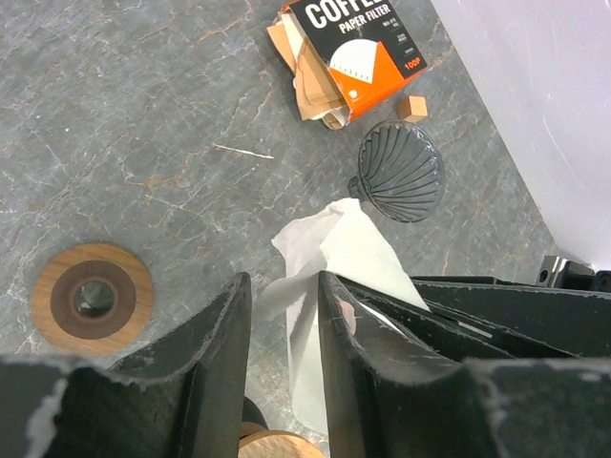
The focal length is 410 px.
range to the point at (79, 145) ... 38 cm.
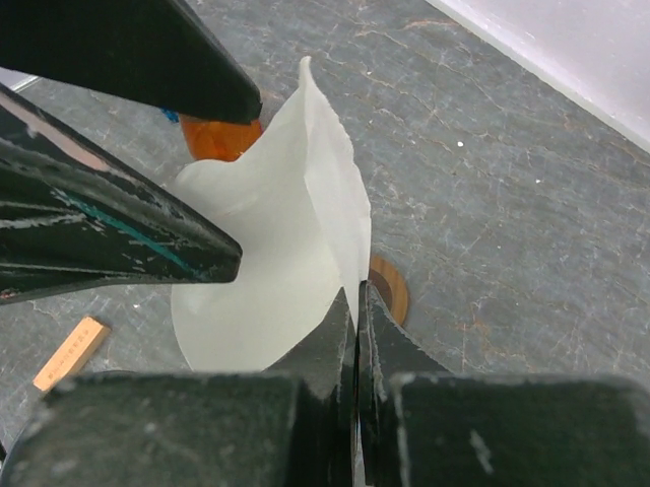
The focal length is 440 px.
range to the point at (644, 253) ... 43 cm.
